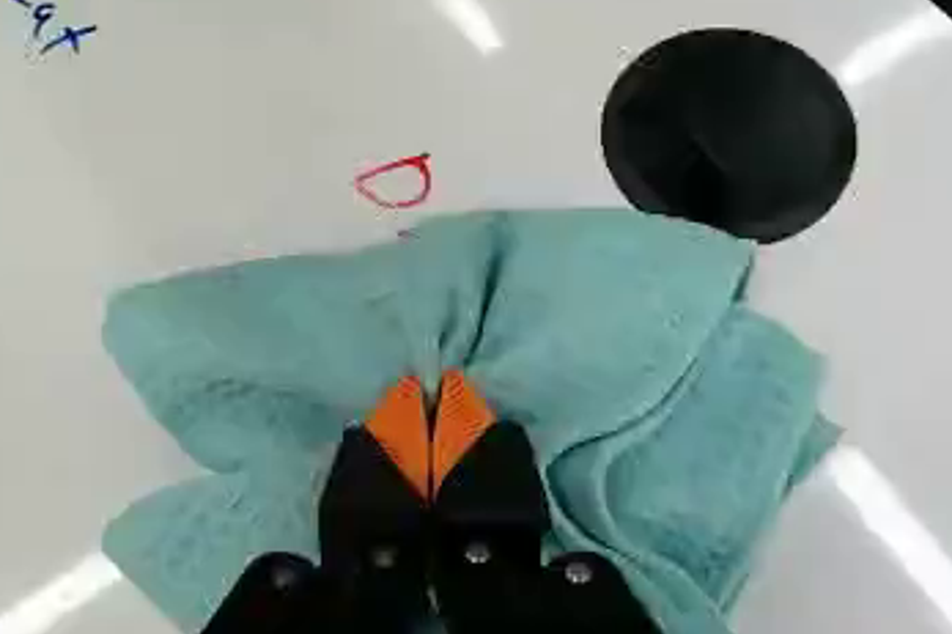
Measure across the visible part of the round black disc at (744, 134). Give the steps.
Actual size ≈ 9.0 cm
Opposite edges: (606, 96), (854, 164)
Size in the image = √((854 - 606)² + (164 - 96)²) = 257 px
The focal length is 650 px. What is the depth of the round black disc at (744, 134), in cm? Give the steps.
Distance = focal length · actual size / size in the image = 650 · 9.0 / 257 = 22.8 cm
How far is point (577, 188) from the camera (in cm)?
24.2
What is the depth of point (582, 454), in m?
0.19
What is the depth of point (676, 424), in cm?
19.6
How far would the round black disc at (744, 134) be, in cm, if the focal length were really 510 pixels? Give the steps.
Distance = focal length · actual size / size in the image = 510 · 9.0 / 257 = 17.9 cm
